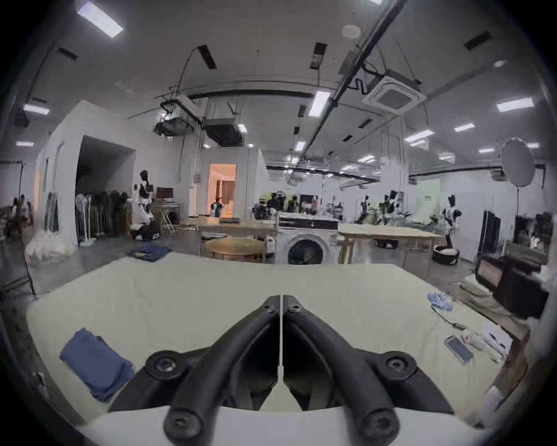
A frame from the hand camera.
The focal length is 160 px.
**Question:** For pixel x=138, y=162 and pixel x=374, y=93, which is farther from the camera? Tell me briefly.
**Answer:** That would be pixel x=138, y=162.

**Question:** When you look at this picture and think about how far things are from the camera, which would you say is nearer, pixel x=325, y=90 or pixel x=248, y=244? Tell me briefly.
**Answer:** I'd say pixel x=248, y=244.

**Question:** From the camera's point of view, how much farther is pixel x=283, y=92 than pixel x=407, y=279 in feet? Tell me briefly.
**Answer:** Approximately 7.8 ft.

**Question:** Work out how far pixel x=164, y=345 is from the camera's viewpoint. I need it in feet. Tell me briefly.
**Answer:** That's 1.0 ft.

**Question:** Find the real distance, not the image one, between pixel x=325, y=90 and pixel x=283, y=92. I need it in feet. Tell me briefly.
**Answer:** Roughly 3.5 ft in a straight line.

**Question:** Any idea how far pixel x=374, y=93 is from pixel x=407, y=279 in feet? Tell me briefly.
**Answer:** About 10.9 ft apart.

